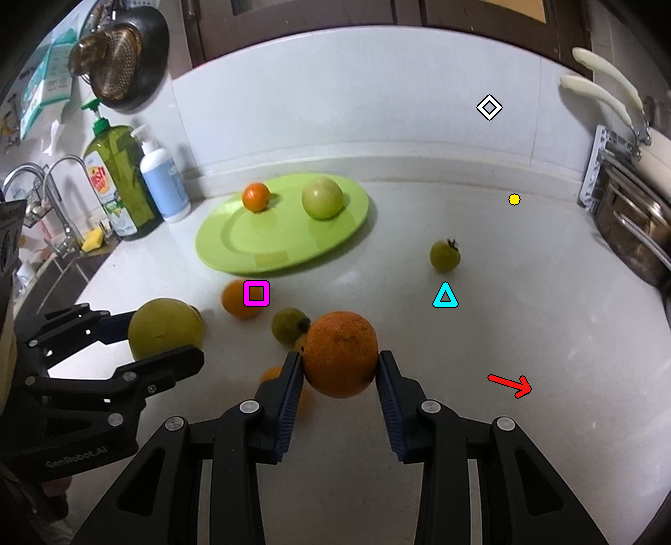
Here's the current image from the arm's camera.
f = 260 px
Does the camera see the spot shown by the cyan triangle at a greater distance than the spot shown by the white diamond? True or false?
false
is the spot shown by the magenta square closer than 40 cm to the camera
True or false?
true
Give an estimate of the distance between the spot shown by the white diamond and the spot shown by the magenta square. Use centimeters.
roughly 39.4 cm
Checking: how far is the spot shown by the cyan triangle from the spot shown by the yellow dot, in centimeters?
roughly 25.1 cm
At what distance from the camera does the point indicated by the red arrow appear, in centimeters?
roughly 14.0 cm
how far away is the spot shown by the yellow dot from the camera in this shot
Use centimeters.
roughly 31.3 cm
